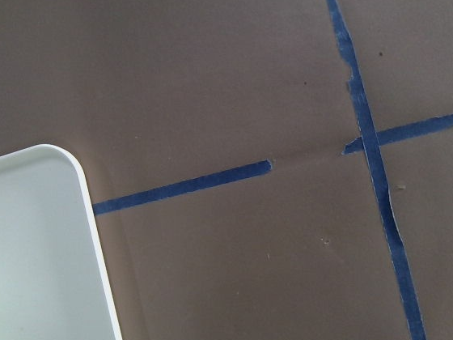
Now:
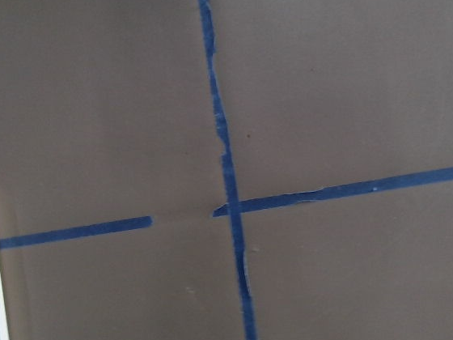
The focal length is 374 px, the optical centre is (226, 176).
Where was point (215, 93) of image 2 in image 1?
[335, 9]
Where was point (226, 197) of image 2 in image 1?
[359, 129]
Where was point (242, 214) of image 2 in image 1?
[381, 147]
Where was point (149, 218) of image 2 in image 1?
[267, 162]
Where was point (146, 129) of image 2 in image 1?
[255, 62]
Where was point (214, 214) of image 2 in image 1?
[347, 151]
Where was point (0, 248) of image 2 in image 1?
[96, 214]
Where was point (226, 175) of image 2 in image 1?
[358, 103]
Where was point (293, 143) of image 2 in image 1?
[438, 56]
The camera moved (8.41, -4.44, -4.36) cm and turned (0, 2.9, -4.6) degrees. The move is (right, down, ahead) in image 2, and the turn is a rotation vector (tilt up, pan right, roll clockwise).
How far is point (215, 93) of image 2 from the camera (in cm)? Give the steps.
Match in image 1: (335, 9)
Lens distortion: small
With the camera's turn undone = (335, 9) rotated by (0, -2.9, 4.6) degrees = (328, 20)
Shift in x = 328 - 215 = 113 px
Pixels from centre = 328 - 226 = 102 px
Depth = (focal length · move right - pixels from centre · move ahead) / shift = (374 · 8.41 - 102 · (-4.36)) / 113 = (3145.34 - (-444.72)) / 113 = 3590.06 / 113 = 31.8 cm
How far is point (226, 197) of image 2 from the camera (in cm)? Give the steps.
Match in image 1: (359, 129)
Lens distortion: small
With the camera's turn undone = (359, 129) rotated by (0, -2.9, 4.6) degrees = (341, 140)
Shift in x = 341 - 226 = 115 px
Pixels from centre = 341 - 226 = 115 px
Depth = (focal length · move right - pixels from centre · move ahead) / shift = (374 · 8.41 - 115 · (-4.36)) / 115 = (3145.34 - (-501.4)) / 115 = 3646.74 / 115 = 31.7 cm
